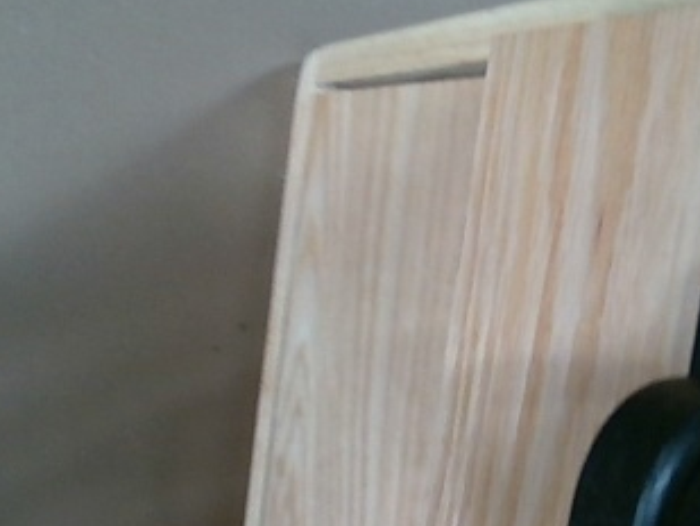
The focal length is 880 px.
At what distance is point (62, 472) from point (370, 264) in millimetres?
143

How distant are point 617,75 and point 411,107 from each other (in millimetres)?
106

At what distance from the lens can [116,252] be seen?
32.9cm

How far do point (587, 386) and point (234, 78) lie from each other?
212mm

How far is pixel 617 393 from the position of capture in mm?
169

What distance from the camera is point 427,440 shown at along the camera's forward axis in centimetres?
26.0

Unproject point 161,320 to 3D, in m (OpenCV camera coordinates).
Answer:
(-0.072, 0.023, 0.340)

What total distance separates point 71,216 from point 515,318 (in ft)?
0.599

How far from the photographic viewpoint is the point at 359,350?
0.300 m

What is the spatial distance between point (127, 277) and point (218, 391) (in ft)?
0.196

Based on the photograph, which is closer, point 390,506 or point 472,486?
point 472,486

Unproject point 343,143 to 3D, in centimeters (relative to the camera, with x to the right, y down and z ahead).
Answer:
(-0.2, -4.1, 32.1)

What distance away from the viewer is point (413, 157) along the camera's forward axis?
11.06 inches

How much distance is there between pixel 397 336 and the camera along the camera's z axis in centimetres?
27.9

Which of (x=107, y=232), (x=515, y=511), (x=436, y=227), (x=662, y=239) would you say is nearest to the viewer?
(x=662, y=239)

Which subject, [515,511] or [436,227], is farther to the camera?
[436,227]

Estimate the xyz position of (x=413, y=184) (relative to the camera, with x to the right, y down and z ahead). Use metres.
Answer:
(0.020, -0.024, 0.279)

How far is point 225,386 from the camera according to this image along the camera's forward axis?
1.171ft

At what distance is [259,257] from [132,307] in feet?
0.179

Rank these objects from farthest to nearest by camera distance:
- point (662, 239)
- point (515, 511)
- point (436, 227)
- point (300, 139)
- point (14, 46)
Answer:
1. point (300, 139)
2. point (14, 46)
3. point (436, 227)
4. point (515, 511)
5. point (662, 239)

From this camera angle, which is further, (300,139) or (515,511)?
(300,139)

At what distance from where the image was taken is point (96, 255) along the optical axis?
325 mm

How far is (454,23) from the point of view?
0.265m
